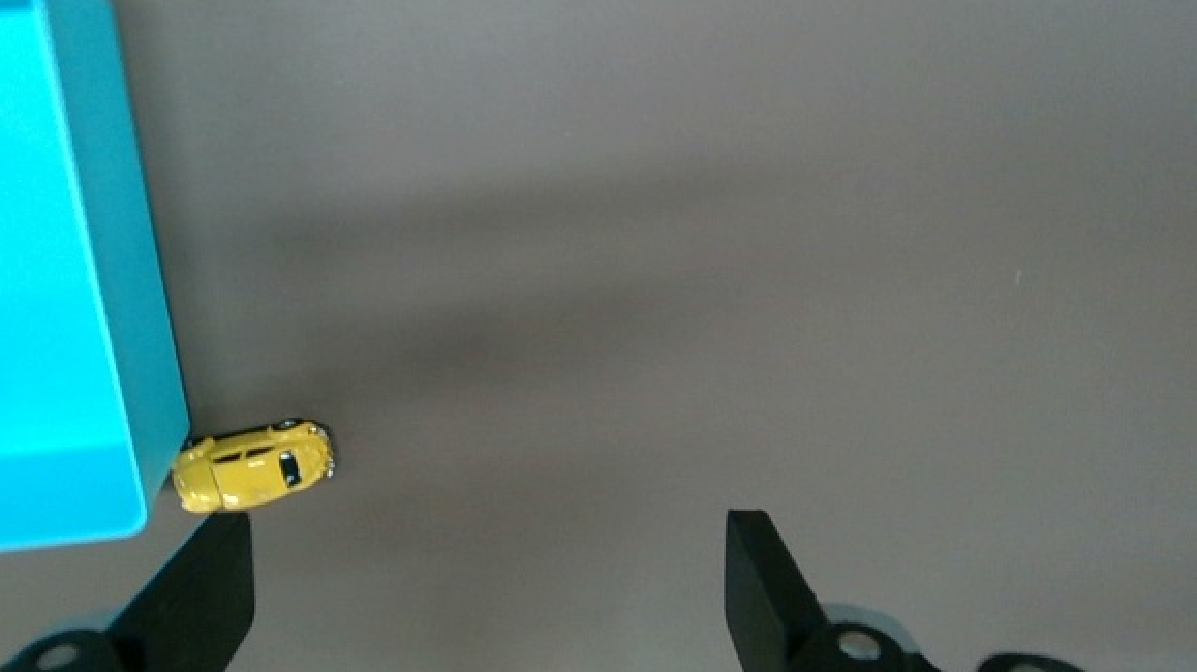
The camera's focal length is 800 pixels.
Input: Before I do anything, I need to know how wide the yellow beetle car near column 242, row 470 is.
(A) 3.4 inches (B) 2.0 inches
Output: (B) 2.0 inches
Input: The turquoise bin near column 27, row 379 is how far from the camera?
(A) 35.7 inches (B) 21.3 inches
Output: (B) 21.3 inches
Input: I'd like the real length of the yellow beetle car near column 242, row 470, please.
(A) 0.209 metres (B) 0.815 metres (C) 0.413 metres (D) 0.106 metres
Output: (D) 0.106 metres
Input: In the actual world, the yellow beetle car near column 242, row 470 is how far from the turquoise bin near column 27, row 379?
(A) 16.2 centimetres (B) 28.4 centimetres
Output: (A) 16.2 centimetres
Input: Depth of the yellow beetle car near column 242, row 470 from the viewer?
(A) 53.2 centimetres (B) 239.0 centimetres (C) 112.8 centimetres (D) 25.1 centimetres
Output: (A) 53.2 centimetres
